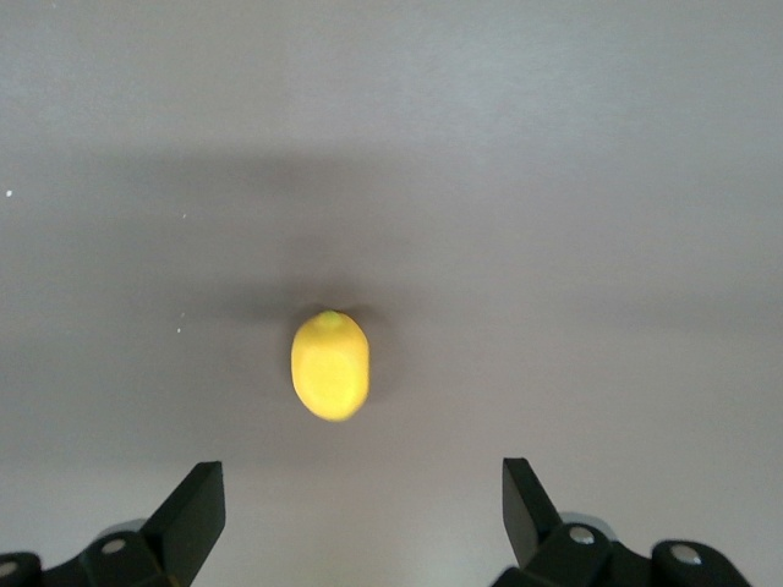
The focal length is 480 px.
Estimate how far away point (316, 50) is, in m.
0.325
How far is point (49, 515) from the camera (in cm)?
46.5
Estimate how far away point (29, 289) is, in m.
0.384
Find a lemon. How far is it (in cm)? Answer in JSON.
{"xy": [330, 365], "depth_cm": 35.0}
